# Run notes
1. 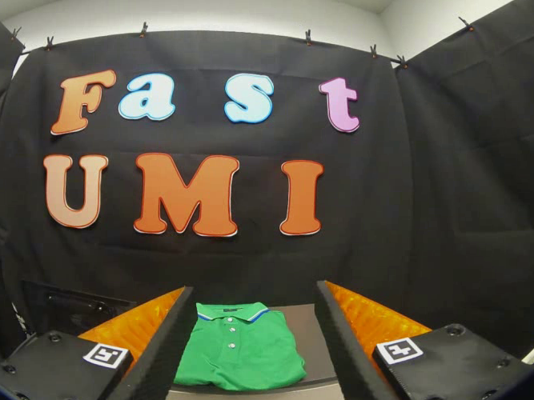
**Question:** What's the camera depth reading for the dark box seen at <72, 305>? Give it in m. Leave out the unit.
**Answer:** 0.506

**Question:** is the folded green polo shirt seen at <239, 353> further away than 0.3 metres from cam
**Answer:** yes

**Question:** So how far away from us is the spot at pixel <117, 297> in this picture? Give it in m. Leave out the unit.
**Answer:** 0.839

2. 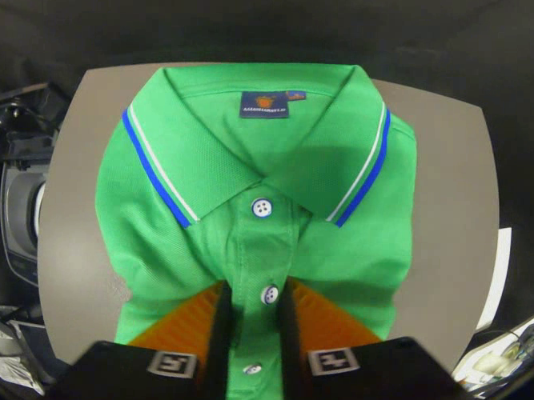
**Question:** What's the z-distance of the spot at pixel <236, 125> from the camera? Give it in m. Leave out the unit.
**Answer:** 0.164

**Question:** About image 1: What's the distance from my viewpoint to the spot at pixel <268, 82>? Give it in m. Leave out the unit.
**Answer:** 1.026

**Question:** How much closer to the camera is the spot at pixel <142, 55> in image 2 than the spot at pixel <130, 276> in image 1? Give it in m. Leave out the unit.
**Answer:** 0.357

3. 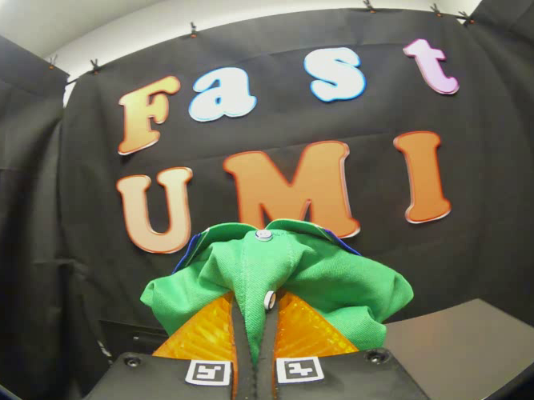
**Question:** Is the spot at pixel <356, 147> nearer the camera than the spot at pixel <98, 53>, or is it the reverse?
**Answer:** spot at pixel <356, 147>

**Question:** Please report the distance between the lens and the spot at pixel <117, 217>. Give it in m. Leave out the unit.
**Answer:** 0.910

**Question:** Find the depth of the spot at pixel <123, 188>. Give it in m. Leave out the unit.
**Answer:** 0.914

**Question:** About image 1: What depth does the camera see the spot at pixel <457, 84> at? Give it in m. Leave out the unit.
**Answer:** 0.796

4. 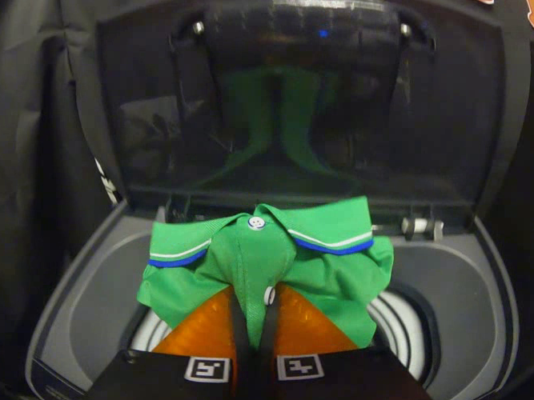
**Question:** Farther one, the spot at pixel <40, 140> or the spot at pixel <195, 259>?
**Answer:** spot at pixel <40, 140>

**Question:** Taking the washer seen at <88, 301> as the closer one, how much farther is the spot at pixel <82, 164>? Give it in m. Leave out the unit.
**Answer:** 0.420

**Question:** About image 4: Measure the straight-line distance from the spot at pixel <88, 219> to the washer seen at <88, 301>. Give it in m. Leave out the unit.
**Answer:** 0.627

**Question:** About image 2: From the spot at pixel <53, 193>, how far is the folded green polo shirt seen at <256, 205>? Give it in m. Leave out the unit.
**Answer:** 0.186

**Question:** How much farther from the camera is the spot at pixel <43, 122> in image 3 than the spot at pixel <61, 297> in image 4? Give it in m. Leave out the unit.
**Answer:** 0.664

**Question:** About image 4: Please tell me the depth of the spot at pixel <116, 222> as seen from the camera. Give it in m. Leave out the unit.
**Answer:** 0.226

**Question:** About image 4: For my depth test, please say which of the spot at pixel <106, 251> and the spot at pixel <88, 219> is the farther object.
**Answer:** spot at pixel <88, 219>

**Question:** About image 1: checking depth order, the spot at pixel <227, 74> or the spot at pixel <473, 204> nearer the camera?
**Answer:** spot at pixel <473, 204>

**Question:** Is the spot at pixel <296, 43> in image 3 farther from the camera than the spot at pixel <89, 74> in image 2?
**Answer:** yes

